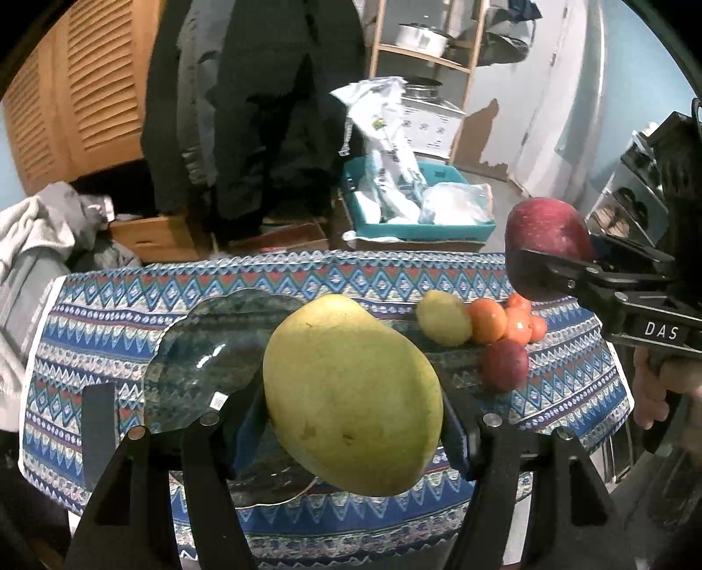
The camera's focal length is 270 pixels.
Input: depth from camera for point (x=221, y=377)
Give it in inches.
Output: 11.3 in.
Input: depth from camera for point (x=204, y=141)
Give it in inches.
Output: 15.9 in.
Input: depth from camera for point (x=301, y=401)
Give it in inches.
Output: 2.7 in.
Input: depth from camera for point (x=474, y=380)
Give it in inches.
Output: 12.9 in.
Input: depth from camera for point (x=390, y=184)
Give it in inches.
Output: 21.6 in.
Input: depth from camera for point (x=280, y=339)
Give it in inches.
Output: 3.3 in.
